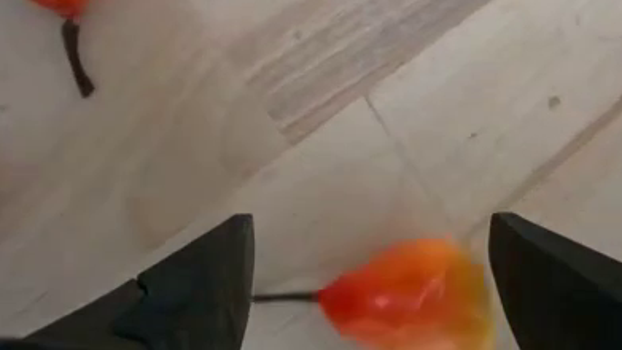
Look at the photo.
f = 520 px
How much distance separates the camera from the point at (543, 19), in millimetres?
Roughly 127 mm
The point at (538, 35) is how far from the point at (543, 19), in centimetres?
Roughly 0.4 cm
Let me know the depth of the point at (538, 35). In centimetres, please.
Roughly 12.7 cm
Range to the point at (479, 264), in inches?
Roughly 5.1 in
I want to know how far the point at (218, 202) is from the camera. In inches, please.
Roughly 4.4 in
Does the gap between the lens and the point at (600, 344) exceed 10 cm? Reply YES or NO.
NO
